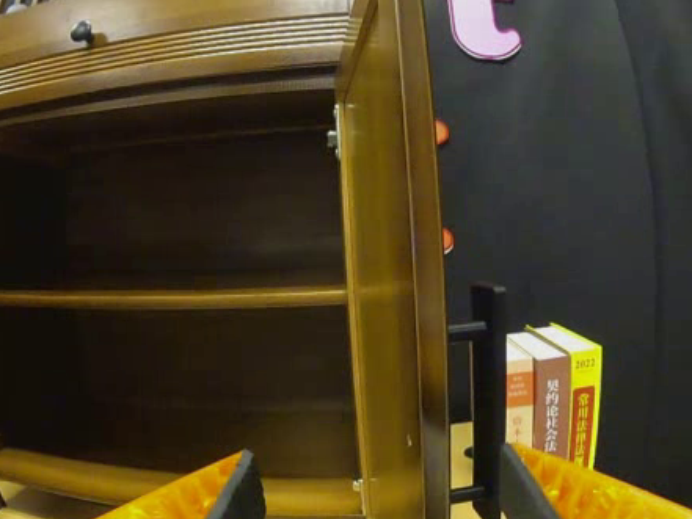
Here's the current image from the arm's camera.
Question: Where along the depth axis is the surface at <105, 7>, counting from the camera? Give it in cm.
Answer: Somewhere near 47 cm.

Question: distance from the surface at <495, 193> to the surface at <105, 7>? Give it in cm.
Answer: I'd say 84 cm.

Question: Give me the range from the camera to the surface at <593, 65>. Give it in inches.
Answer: I'd estimate 40 in.

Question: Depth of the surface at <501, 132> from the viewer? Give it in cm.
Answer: The surface at <501, 132> sits about 102 cm away.

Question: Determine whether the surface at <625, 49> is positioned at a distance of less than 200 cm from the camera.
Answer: yes

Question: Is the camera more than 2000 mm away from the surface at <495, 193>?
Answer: no

